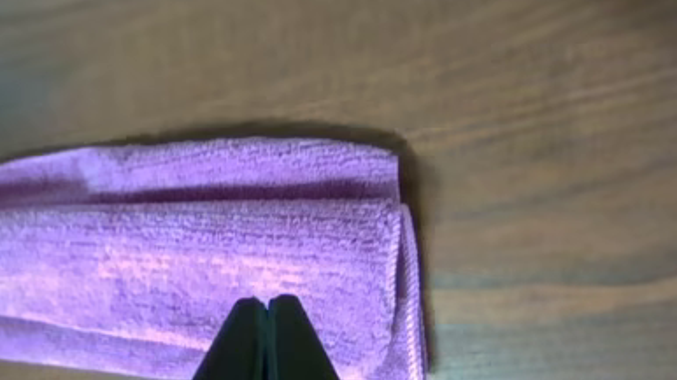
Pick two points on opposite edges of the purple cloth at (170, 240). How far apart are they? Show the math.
Real size ≈ 11.7 cm
Endpoints: (161, 376), (178, 144)
Size in pixels = √((178 - 161)² + (376 - 144)²) = 233 px
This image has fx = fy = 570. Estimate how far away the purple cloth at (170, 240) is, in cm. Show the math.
Distance = focal length × real size / size in pixels = 570 × 11.7 / 233 = 28.6 cm
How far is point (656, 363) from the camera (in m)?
0.20
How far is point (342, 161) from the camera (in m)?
0.25
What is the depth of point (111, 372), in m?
0.30
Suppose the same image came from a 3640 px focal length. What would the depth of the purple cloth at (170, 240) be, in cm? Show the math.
Distance = focal length × real size / size in pixels = 3640 × 11.7 / 233 = 182.8 cm
